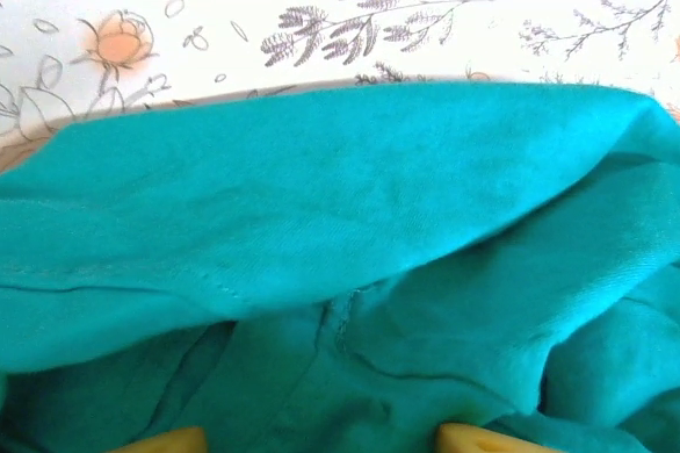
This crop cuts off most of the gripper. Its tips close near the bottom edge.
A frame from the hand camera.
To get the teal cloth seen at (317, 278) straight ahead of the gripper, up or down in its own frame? up
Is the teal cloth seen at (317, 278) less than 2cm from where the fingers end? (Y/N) N
